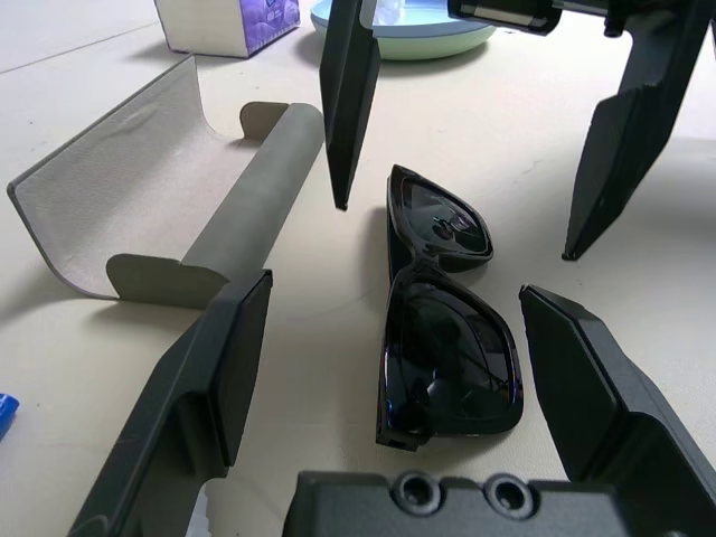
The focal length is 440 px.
When the green plate at column 431, row 46 and the point at column 640, row 84 are compared by camera distance, the farther is the green plate at column 431, row 46.
Measured in 3D, the distance from the sunglasses at column 442, row 337 to the green plate at column 431, row 46 is 319 millimetres.
The z-distance from the camera to the point at column 313, row 243 is 217 millimetres.
The distance between the camera and the sunglasses at column 442, row 337 comes out to 151 millimetres.
The vector from the point at column 283, row 205 to the point at column 472, row 379 has a length of 127 millimetres.
